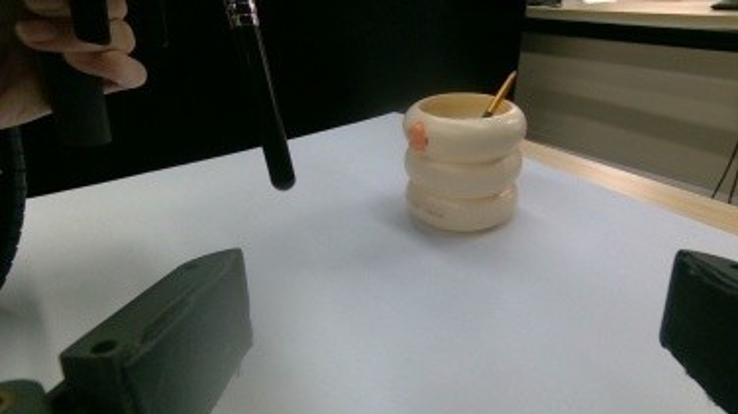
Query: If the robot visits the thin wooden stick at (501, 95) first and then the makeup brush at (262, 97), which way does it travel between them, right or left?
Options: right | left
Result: left
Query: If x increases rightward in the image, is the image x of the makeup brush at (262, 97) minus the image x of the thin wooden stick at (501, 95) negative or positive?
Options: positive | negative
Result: negative
